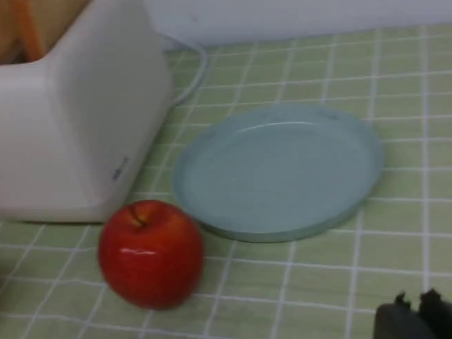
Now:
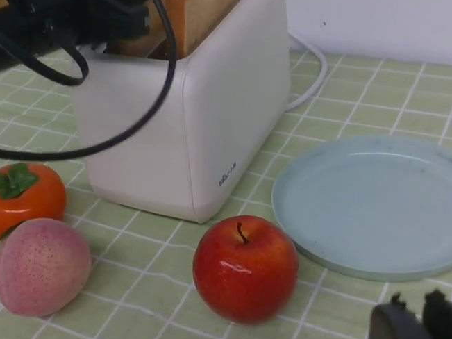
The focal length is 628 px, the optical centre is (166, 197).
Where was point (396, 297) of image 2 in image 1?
[301, 251]
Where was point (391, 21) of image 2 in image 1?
[260, 2]
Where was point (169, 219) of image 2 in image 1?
[76, 226]
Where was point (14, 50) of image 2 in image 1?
moved
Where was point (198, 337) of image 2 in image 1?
[117, 331]
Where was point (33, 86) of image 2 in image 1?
out of view
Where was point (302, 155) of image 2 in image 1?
[195, 139]
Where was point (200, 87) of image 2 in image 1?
[72, 82]
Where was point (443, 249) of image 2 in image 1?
[338, 198]
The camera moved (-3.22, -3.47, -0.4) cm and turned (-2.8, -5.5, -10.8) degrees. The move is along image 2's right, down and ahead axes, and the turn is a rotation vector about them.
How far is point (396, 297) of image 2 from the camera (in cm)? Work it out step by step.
In image 1: (301, 251)
Lens distortion: small
Without the rotation = (301, 251) rotated by (2.8, 5.5, 10.8) degrees = (355, 252)
Disparity in y = 252 - 297 = -45 px
Pixels from centre = 252 - 197 = 55 px
Depth = (focal length · move down - pixels from centre · move ahead) / disparity = (628 · (-3.47) - 55 · (-0.4)) / (-45) = (-2179.16 - (-22)) / (-45) = -2157.16 / (-45) = 47.9 cm
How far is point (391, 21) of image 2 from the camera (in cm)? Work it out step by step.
In image 1: (260, 2)
Lens distortion: small
Without the rotation = (260, 2) rotated by (2.8, 5.5, 10.8) degrees = (364, -9)
Disparity in y = -9 - 21 = -30 px
Pixels from centre = -9 - 197 = -206 px
Depth = (focal length · move down - pixels from centre · move ahead) / disparity = (628 · (-3.47) - (-206) · (-0.4)) / (-30) = (-2179.16 - 82.4) / (-30) = -2261.56 / (-30) = 75.4 cm
